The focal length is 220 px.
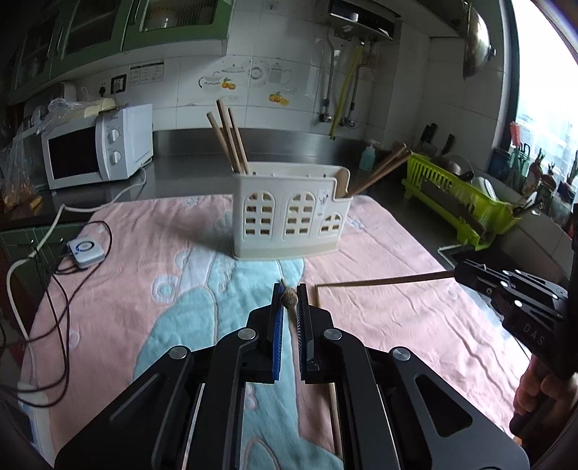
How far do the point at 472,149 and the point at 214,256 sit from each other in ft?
3.561

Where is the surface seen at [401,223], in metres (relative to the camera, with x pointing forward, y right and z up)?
(0.594, 0.322, 0.029)

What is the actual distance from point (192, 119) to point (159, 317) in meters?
0.928

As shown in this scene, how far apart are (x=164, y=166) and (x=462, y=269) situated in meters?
0.923

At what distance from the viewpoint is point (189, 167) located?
0.751 metres

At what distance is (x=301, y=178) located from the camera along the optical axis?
0.300 meters

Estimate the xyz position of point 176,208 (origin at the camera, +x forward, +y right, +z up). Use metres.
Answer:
(0.465, -0.265, 0.060)

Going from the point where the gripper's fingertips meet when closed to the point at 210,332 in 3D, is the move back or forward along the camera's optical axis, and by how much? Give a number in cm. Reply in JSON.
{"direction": "forward", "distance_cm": 10.7}

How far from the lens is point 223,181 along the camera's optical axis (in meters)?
0.658

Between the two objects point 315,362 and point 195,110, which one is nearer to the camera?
point 315,362

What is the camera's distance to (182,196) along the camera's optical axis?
53.5cm

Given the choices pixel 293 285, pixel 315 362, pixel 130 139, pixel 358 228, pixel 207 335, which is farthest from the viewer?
pixel 130 139

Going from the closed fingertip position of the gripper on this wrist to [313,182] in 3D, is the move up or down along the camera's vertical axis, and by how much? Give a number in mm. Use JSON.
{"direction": "up", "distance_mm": 108}

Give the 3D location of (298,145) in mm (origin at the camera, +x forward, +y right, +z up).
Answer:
(1060, 36, 442)

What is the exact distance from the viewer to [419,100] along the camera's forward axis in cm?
90.3

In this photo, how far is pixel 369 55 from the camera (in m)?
0.839

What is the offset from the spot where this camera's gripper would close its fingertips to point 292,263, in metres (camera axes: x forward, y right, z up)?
(0.236, 0.001, -0.014)

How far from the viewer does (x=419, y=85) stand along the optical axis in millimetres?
852

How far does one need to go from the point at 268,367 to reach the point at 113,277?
1.105 feet

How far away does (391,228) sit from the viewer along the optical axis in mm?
525

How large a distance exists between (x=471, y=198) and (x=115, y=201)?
1031 mm

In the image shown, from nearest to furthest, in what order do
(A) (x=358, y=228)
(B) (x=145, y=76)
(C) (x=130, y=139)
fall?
(A) (x=358, y=228) < (C) (x=130, y=139) < (B) (x=145, y=76)

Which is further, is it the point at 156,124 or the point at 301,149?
the point at 301,149

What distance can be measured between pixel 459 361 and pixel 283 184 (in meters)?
0.374

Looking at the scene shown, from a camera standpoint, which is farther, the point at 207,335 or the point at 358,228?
the point at 358,228

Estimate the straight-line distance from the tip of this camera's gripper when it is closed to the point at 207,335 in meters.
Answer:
0.168

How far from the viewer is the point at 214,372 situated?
5.9cm
